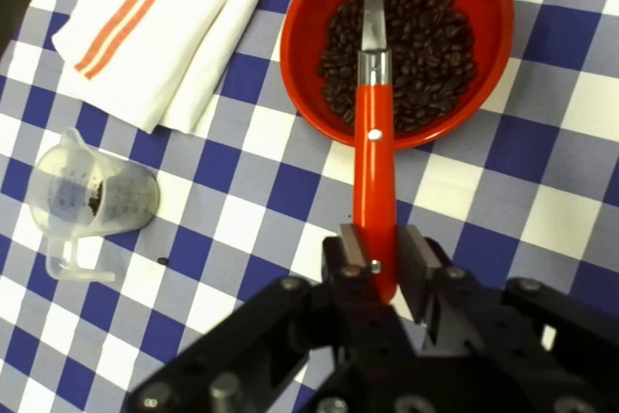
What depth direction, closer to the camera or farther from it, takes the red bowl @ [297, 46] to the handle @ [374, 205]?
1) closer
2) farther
1
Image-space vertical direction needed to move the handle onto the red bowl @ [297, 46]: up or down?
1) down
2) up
2
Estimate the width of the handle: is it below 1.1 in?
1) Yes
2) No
1
